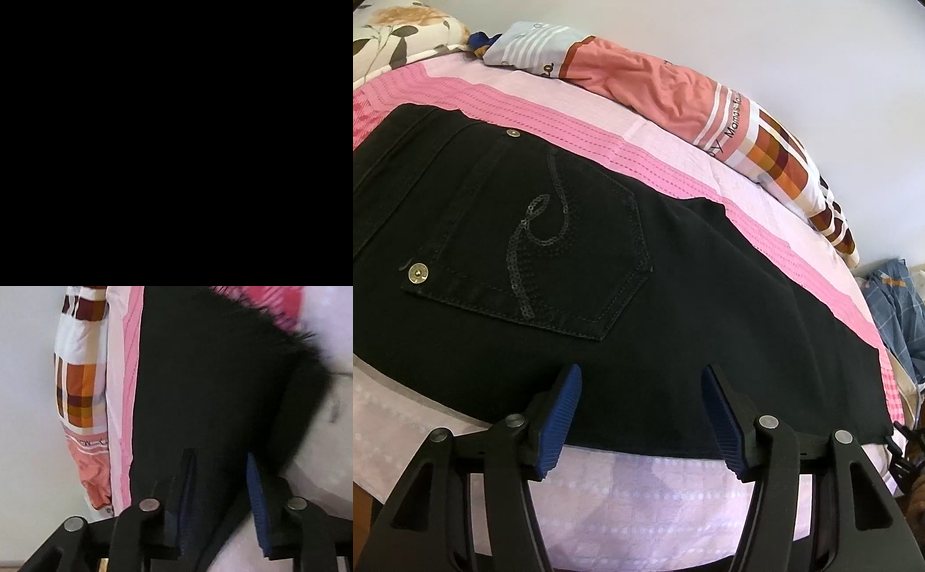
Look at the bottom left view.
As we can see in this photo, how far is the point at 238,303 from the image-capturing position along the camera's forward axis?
12.6 cm

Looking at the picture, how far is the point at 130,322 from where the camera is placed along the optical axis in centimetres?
34.7

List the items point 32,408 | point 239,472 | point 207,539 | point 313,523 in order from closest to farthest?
point 313,523 < point 239,472 < point 207,539 < point 32,408

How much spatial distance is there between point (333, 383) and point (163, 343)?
0.488 ft

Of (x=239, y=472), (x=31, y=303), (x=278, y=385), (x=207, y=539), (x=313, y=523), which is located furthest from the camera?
(x=31, y=303)

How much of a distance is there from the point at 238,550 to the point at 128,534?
12.0 cm

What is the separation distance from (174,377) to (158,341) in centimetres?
4.3

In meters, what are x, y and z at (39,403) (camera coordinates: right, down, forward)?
(-0.454, -0.065, 0.735)

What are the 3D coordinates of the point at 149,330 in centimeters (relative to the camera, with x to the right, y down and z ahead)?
(-2.7, -9.2, 22.7)

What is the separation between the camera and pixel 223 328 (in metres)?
0.134

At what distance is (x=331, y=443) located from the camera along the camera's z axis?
0.090 m

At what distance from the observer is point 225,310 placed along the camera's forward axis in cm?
13.2

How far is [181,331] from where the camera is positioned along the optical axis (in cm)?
17.4

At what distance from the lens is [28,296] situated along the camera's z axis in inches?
21.17

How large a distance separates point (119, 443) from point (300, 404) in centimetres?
46.0

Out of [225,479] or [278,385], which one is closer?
[278,385]

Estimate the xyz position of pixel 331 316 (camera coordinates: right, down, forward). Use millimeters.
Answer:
(62, -45, 80)

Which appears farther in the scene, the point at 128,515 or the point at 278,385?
the point at 278,385

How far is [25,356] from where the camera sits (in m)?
0.632

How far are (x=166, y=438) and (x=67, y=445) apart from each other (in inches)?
29.79

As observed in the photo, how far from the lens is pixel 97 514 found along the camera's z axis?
90.1 centimetres

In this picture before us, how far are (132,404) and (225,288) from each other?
0.876 feet

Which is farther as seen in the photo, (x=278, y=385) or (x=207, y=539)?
(x=207, y=539)
